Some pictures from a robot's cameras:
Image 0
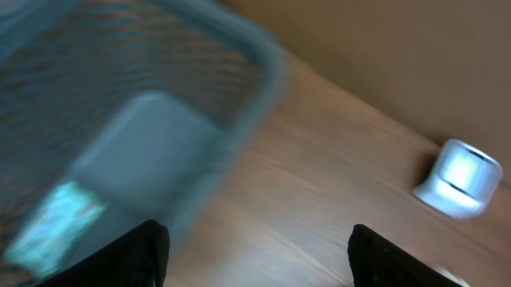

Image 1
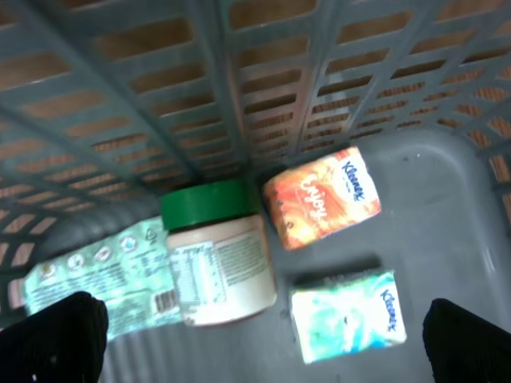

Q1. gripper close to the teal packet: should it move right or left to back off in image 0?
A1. right

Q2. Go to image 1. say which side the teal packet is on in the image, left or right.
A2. right

